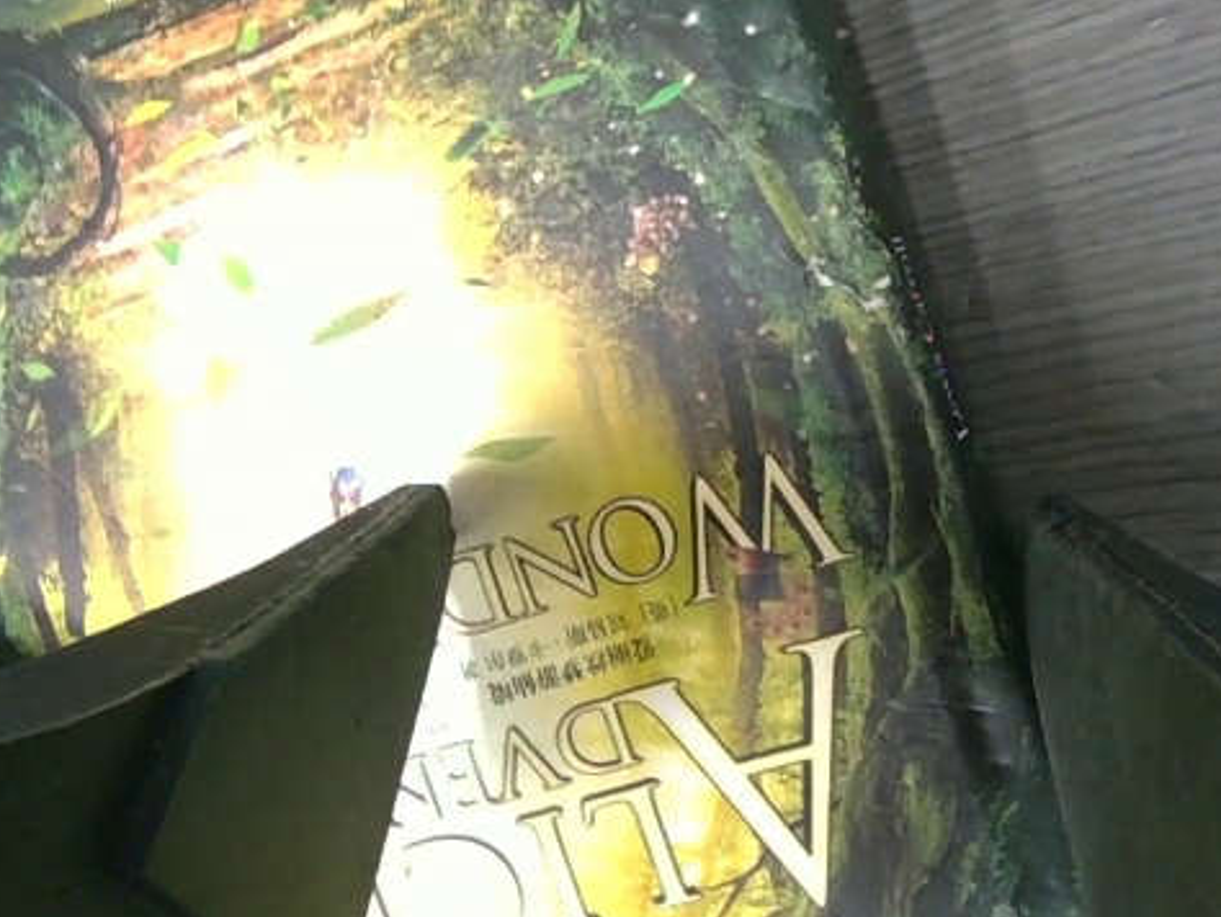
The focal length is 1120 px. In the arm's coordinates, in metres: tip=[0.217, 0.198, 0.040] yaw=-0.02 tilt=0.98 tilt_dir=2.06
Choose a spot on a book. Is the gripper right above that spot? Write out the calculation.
Book: pixel (325, 181)
Going straight down, the gripper lands at: (726, 517)
Offset right in the image ≈ -0.047 m
Offset up in the image ≈ 0.045 m
Image right, in the arm's axes = (cos(yaw), sin(yaw)) = (cos(-0.02), sin(-0.02)) = (1.000, -0.020)
Image up, in the arm's axes = (-sin(yaw), cos(yaw)) = (0.020, 1.000)
Move = offset right * image right + offset up * image up = -0.047 * (1.000, -0.020) + 0.045 * (0.020, 1.000) = (-0.046, 0.046) m
Target = tip + move = (0.217, 0.198) + (-0.046, 0.046) = (0.171, 0.244) m
Distance to move = sqrt((-0.046)^2 + 0.046^2) = 0.065 m
Lined up (within 0.02 m)? 0.065 >= 0.02, so no
